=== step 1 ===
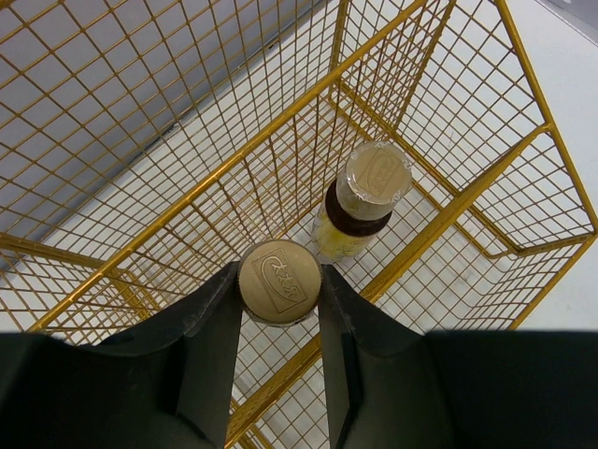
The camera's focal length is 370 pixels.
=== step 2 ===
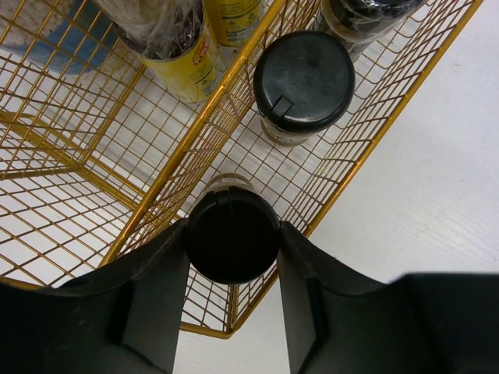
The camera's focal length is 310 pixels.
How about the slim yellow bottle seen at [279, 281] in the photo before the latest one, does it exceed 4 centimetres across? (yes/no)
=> No.
